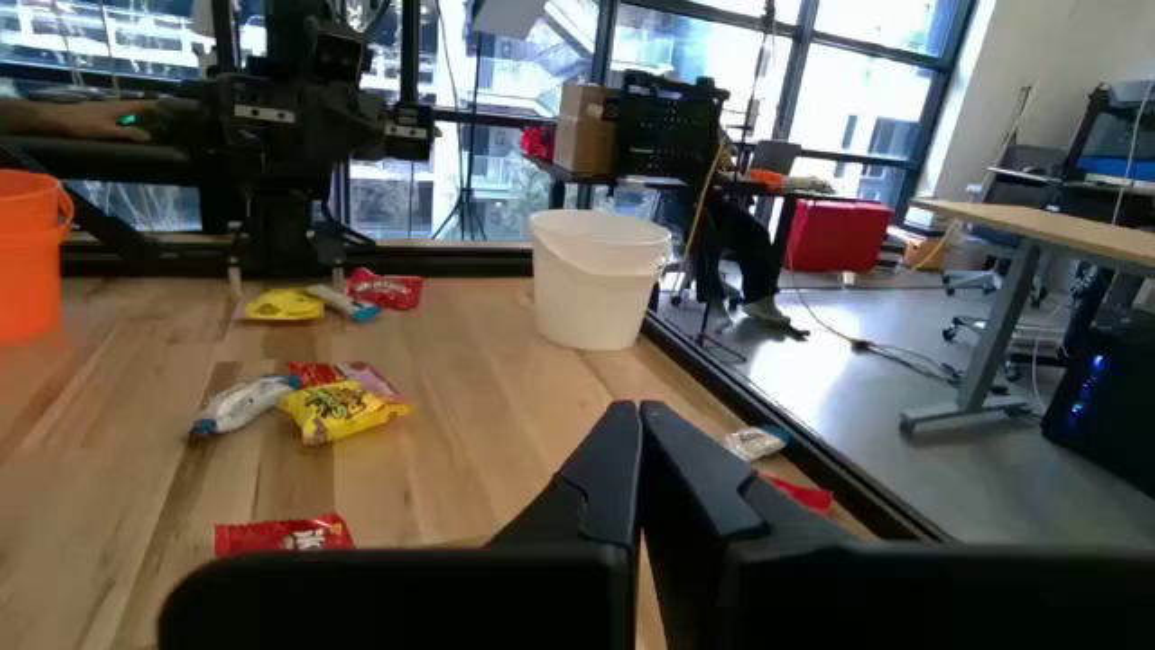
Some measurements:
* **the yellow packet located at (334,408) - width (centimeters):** 5.2
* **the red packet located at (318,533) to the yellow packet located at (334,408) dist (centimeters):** 10.9
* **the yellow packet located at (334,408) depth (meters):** 0.392
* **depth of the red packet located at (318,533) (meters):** 0.300
